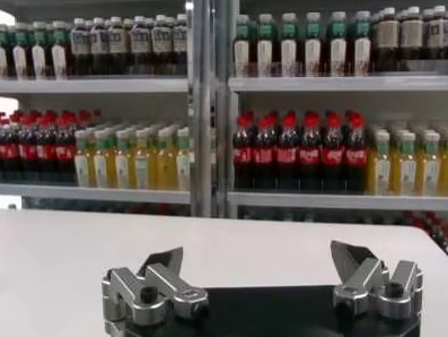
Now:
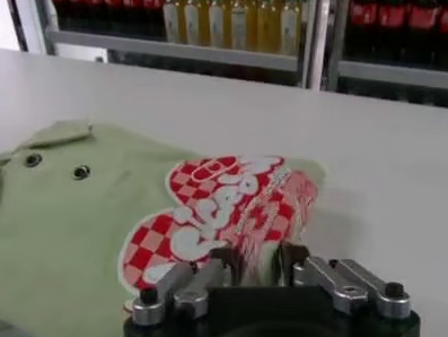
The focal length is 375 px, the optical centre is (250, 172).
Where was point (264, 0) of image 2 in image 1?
[162, 148]
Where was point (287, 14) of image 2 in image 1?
[181, 158]
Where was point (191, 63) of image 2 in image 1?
[103, 204]
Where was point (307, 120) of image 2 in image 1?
[175, 239]
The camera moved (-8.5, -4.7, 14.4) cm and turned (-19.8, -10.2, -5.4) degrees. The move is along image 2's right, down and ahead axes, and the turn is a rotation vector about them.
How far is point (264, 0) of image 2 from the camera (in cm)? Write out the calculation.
In image 1: (162, 148)
Lens distortion: small
Corrected for the turn = (162, 148) rotated by (19.8, 10.2, 5.4) degrees = (235, 6)
Shift in x = 235 - 264 = -29 px
Pixels from centre = 235 - 250 = -15 px
Depth = (focal length * move right - pixels from centre * move ahead) / shift = (375 * (-8.5) - (-15) * 14.4) / (-29) = (-3187.5 - (-216)) / (-29) = -2971.5 / (-29) = 102.5 cm
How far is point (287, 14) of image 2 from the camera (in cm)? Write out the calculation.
In image 1: (181, 158)
Lens distortion: small
Corrected for the turn = (181, 158) rotated by (19.8, 10.2, 5.4) degrees = (255, 18)
Shift in x = 255 - 287 = -32 px
Pixels from centre = 255 - 250 = 5 px
Depth = (focal length * move right - pixels from centre * move ahead) / shift = (375 * (-8.5) - 5 * 14.4) / (-32) = (-3187.5 - 72) / (-32) = -3259.5 / (-32) = 101.9 cm
